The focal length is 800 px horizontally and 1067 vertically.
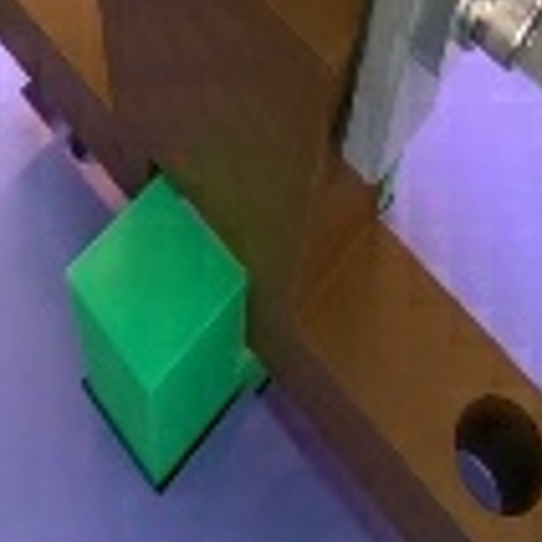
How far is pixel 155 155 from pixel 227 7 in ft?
0.20

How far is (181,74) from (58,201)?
0.10m

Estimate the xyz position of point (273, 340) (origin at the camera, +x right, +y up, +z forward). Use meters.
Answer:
(0.000, -0.012, 0.203)

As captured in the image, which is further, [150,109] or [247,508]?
[247,508]

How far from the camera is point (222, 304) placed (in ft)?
0.61

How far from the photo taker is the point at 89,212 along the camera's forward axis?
249 millimetres

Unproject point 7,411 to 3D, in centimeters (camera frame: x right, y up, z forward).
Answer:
(-7.5, -3.0, 22.5)

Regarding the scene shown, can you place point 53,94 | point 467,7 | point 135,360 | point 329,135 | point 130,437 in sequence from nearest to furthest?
point 467,7 → point 329,135 → point 135,360 → point 130,437 → point 53,94

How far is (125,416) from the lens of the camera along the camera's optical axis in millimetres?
207

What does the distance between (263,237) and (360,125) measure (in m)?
0.05

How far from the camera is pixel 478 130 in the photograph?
0.899 ft

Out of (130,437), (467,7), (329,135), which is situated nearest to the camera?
(467,7)

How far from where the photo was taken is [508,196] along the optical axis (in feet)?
0.88

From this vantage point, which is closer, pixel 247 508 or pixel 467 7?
pixel 467 7

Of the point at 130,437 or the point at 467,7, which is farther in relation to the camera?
the point at 130,437

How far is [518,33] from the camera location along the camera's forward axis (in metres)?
0.11

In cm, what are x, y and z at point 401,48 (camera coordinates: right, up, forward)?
(1.9, 2.5, 11.9)

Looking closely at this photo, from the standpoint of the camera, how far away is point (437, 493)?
0.18 metres

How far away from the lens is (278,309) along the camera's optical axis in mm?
191

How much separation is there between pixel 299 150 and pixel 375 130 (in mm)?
17

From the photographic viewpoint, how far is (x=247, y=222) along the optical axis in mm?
179

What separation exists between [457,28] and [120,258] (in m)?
0.10

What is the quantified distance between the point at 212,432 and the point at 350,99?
0.11 metres
